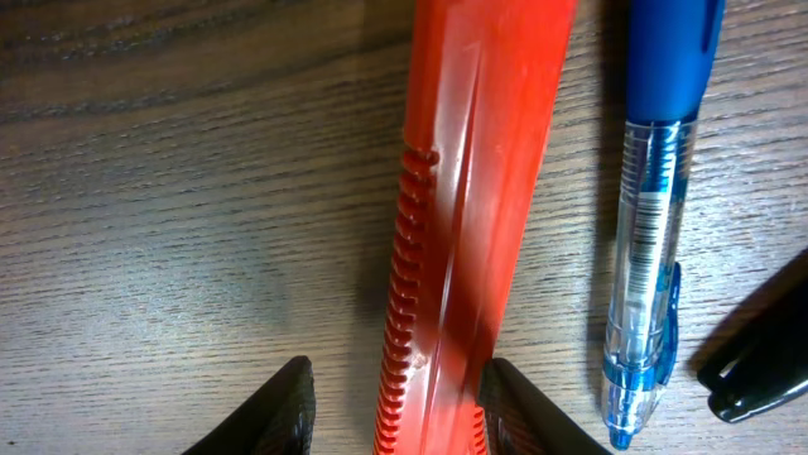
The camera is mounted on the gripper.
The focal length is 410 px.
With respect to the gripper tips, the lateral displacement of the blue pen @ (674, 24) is 4cm to the right.
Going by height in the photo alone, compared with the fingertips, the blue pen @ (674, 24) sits higher.
